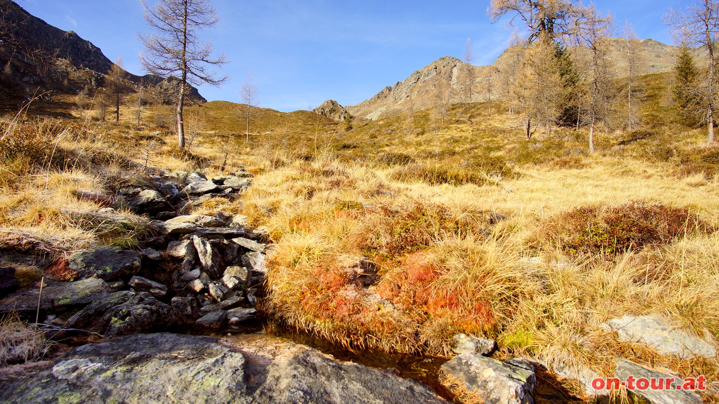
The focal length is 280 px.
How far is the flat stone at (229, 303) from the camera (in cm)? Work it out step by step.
Edge pixels: (218, 306), (245, 299)
Real size ≈ 32.0 cm
Apparent size = sqrt((245 - 218)^2 + (306 - 299)^2) = 28 px
Distance = focal length * real size / apparent size = 280 * 32.0 / 28 = 320.0 cm
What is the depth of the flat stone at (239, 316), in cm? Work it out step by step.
Edge pixels: (226, 317), (256, 309)
Real size ≈ 34.6 cm
Apparent size = sqrt((256 - 226)^2 + (317 - 309)^2) = 31 px
Distance = focal length * real size / apparent size = 280 * 34.6 / 31 = 312.5 cm
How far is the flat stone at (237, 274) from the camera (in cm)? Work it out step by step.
Edge pixels: (224, 271), (249, 280)
Real size ≈ 35.7 cm
Apparent size = sqrt((249 - 224)^2 + (280 - 271)^2) = 27 px
Distance = focal length * real size / apparent size = 280 * 35.7 / 27 = 370.2 cm
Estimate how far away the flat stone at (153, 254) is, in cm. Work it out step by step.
Edge pixels: (141, 250), (164, 258)
Real size ≈ 31.5 cm
Apparent size = sqrt((164 - 141)^2 + (258 - 250)^2) = 24 px
Distance = focal length * real size / apparent size = 280 * 31.5 / 24 = 367.5 cm
